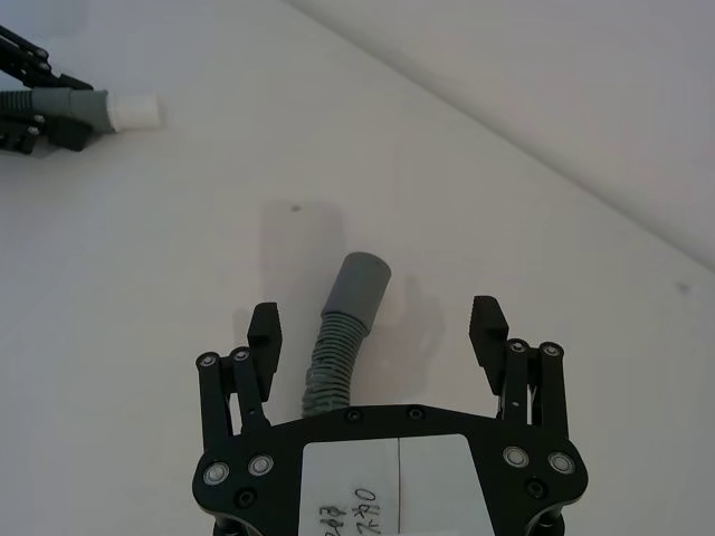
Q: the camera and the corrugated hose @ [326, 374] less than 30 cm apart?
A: yes
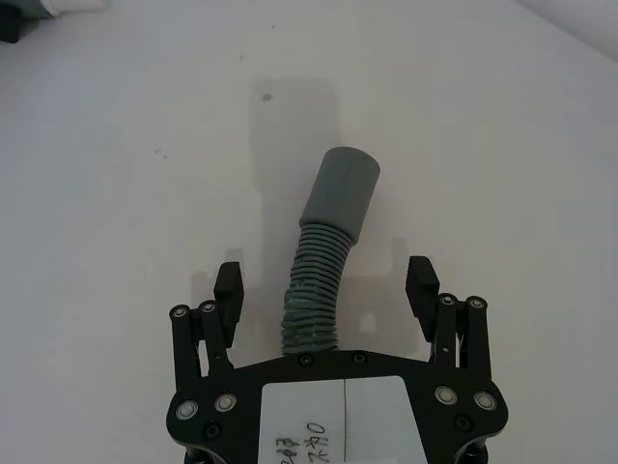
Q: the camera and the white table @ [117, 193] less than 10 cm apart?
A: no
